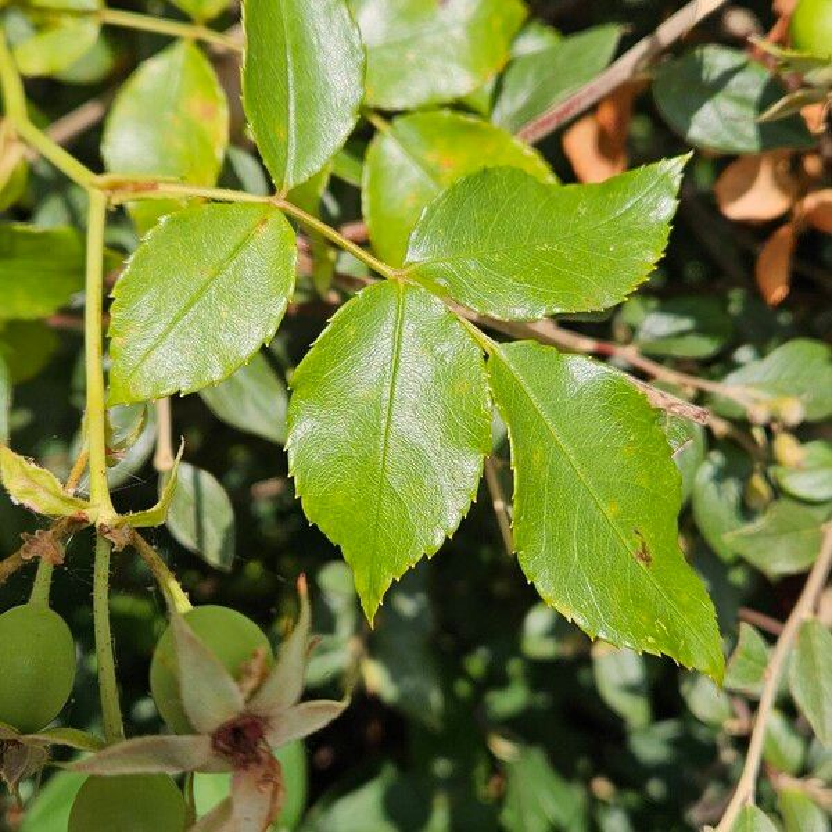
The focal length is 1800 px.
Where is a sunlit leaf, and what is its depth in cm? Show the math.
Pixel: (599, 504)
Endpoints: (524, 343), (716, 678)
Apparent span = √((716 − 524)² + (678 − 343)²) = 386 px
Real span ≈ 3.9 cm
Depth = focal length × real span ÷ apparent span = 1800 × 3.9 ÷ 386 = 18.2 cm
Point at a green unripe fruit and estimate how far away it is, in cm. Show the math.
Pixel: (218, 641)
Endpoints: (154, 700), (246, 617)
Apparent span = √((246 − 154)² + (700 − 617)²) = 124 px
Real span ≈ 1.2 cm
Depth = focal length × real span ÷ apparent span = 1800 × 1.2 ÷ 124 = 17.4 cm
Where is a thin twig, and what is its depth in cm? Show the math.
Pixel: (499, 505)
Endpoints: (487, 456), (510, 556)
Apparent span = √((510 − 487)² + (556 − 456)²) = 103 px
Real span ≈ 1.2 cm
Depth = focal length × real span ÷ apparent span = 1800 × 1.2 ÷ 103 = 21.0 cm
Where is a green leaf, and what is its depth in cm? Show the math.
Pixel: (387, 431)
Endpoints: (370, 617), (398, 282)
Apparent span = √((398 − 370)² + (617 − 282)²) = 336 px
Real span ≈ 3.4 cm
Depth = focal length × real span ÷ apparent span = 1800 × 3.4 ÷ 336 = 18.2 cm
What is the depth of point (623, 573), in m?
0.180
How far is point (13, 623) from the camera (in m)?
0.172
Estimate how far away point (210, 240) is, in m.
0.183
